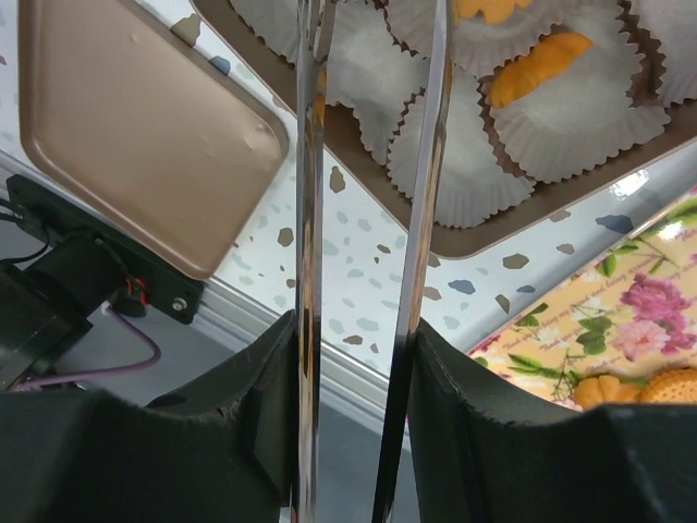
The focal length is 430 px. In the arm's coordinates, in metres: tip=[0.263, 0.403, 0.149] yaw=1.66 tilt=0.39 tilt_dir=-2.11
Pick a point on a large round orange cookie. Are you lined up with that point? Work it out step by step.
Large round orange cookie: at (673, 386)
Going straight down, the gripper lands at: (416, 188)
Error right in the picture ≈ 0.172 m
Error up in the picture ≈ -0.118 m
Picture right, in the arm's axes = (cos(yaw), sin(yaw)) = (cos(1.66), sin(1.66)) = (-0.089, 0.996)
Picture up, in the arm's axes = (-sin(yaw), cos(yaw)) = (-0.996, -0.089)
Move = error right * picture right + error up * picture up = 0.172 * (-0.089, 0.996) + (-0.118) * (-0.996, -0.089) = (0.102, 0.182) m
Target = tip + move = (0.263, 0.403) + (0.102, 0.182) = (0.365, 0.585) m
Length of the move = sqrt(0.102^2 + 0.182^2) = 0.209 m
Lined up (within 0.02 m)? 0.209 >= 0.02, so no
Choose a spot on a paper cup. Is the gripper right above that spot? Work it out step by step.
Paper cup: at (562, 130)
Going straight down, the gripper lands at: (416, 188)
Error right in the picture ≈ 0.064 m
Error up in the picture ≈ 0.037 m
Picture right, in the arm's axes = (cos(yaw), sin(yaw)) = (cos(1.66), sin(1.66)) = (-0.089, 0.996)
Picture up, in the arm's axes = (-sin(yaw), cos(yaw)) = (-0.996, -0.089)
Move = error right * picture right + error up * picture up = 0.064 * (-0.089, 0.996) + 0.037 * (-0.996, -0.089) = (-0.043, 0.060) m
Target = tip + move = (0.263, 0.403) + (-0.043, 0.060) = (0.220, 0.463) m
Length of the move = sqrt((-0.043)^2 + 0.060^2) = 0.074 m
Lined up (within 0.02 m)? 0.074 >= 0.02, so no
